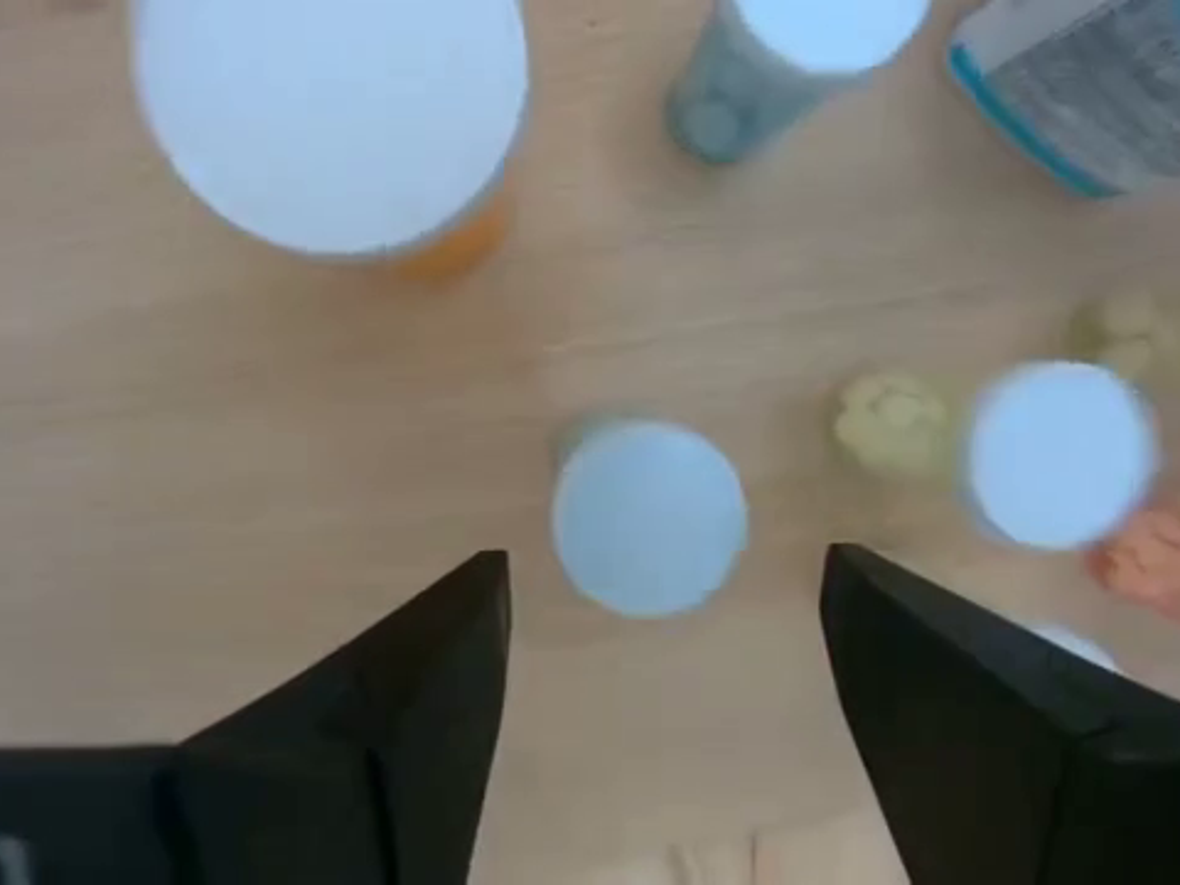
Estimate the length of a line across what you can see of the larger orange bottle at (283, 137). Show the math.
True size ≈ 4.2 cm
Edges: (156, 137), (515, 137)
Size in pixels = 515 − 156 = 359 px
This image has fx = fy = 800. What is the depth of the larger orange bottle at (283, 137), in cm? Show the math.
Depth = focal length × true size ÷ size in pixels = 800 × 4.2 ÷ 359 = 9.4 cm
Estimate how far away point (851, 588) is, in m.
0.094
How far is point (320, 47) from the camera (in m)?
0.093
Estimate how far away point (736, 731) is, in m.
0.179
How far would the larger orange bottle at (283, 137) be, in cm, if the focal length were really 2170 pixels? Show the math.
Depth = focal length × true size ÷ size in pixels = 2170 × 4.2 ÷ 359 = 25.4 cm
